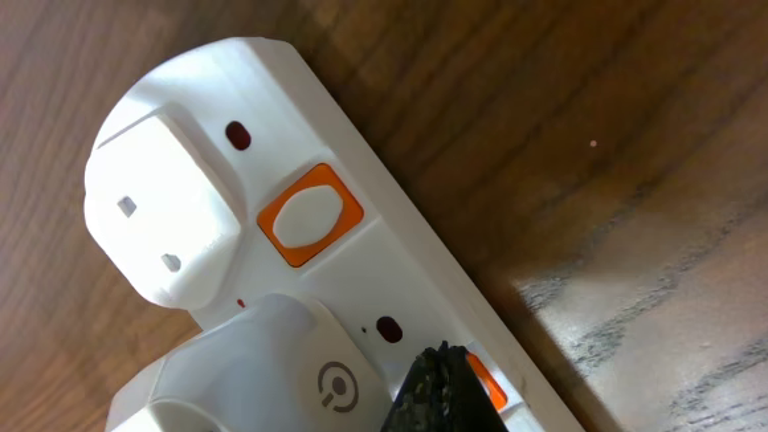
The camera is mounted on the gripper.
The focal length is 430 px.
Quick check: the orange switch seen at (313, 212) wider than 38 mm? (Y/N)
N
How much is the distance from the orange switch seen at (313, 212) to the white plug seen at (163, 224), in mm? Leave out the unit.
39
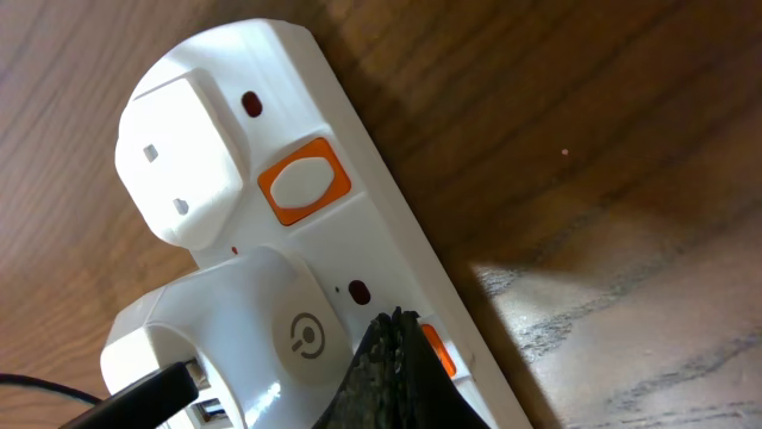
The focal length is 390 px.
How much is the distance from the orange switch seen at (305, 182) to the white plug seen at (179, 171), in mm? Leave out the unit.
39
